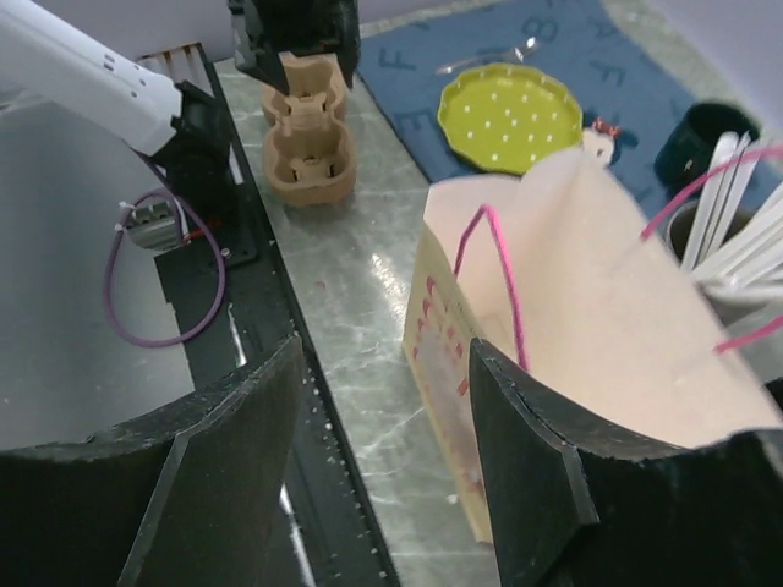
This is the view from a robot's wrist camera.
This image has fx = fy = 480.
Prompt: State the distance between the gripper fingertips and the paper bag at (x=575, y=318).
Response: About 10.5 inches

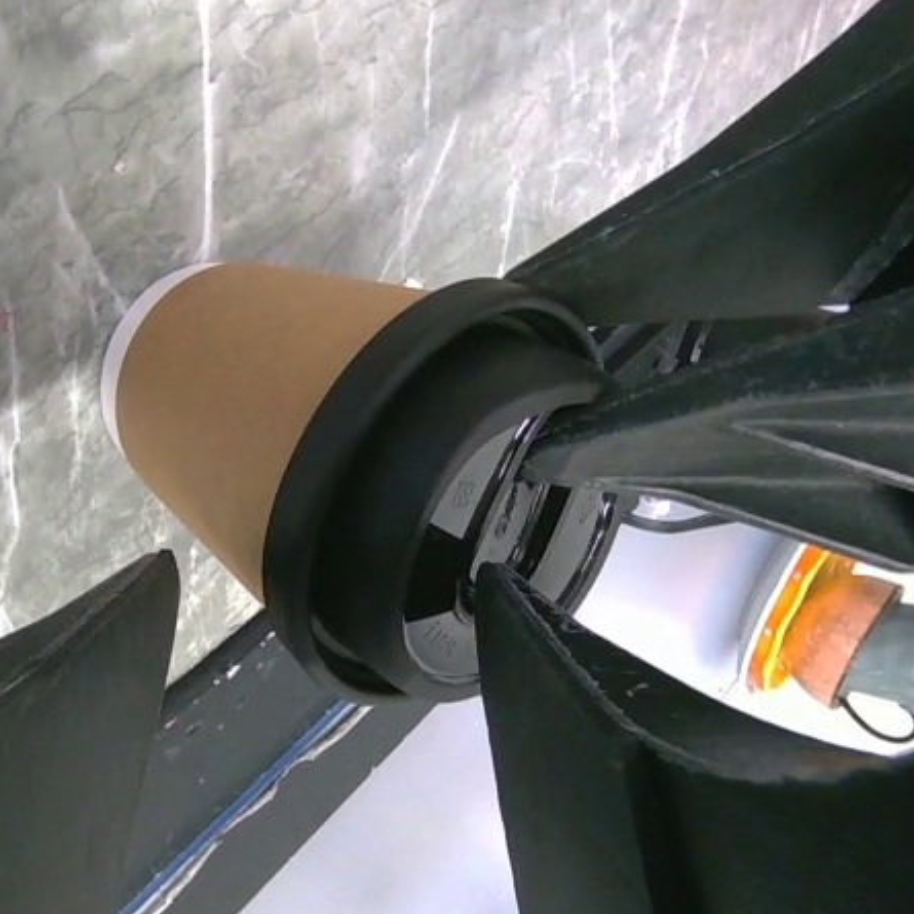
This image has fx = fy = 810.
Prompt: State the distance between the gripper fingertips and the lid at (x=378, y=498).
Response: About 1.1 inches

